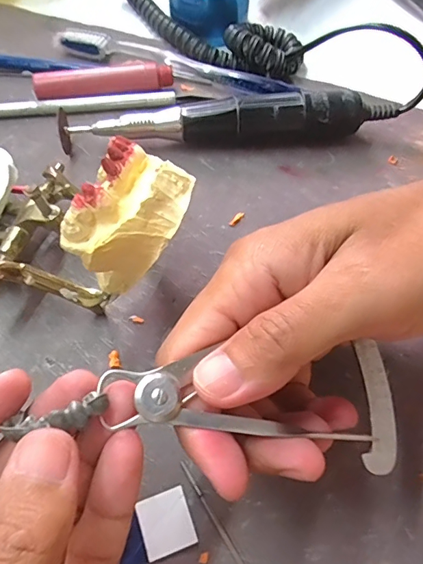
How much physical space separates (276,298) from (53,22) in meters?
0.311

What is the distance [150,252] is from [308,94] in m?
0.153

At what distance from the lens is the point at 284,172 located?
0.264 m

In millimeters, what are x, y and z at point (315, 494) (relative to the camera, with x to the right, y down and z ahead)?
(41, 84, 176)

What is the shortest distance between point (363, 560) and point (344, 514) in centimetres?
1.6

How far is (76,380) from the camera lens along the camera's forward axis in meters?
0.129

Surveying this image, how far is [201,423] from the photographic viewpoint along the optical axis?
0.436ft

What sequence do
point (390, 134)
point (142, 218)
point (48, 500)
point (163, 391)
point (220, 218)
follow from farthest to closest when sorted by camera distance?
point (390, 134), point (220, 218), point (142, 218), point (163, 391), point (48, 500)

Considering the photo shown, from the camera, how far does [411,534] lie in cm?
17.0

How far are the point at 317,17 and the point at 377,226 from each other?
327 millimetres

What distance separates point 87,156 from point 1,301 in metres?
0.104

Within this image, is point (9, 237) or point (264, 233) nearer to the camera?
point (264, 233)

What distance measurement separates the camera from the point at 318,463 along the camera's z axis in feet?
0.440

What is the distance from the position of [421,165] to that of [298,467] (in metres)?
0.210

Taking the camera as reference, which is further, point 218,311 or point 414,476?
point 414,476

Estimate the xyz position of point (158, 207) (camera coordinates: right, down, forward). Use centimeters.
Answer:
(-1.9, -2.6, 15.7)

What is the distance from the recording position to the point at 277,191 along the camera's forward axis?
256 mm

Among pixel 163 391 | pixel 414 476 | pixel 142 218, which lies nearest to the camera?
pixel 163 391

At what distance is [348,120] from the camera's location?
260mm

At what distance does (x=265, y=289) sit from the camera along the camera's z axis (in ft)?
0.460

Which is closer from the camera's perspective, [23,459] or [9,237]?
[23,459]

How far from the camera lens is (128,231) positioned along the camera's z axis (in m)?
0.156

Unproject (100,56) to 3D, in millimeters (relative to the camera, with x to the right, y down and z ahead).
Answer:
(-77, -157, 309)
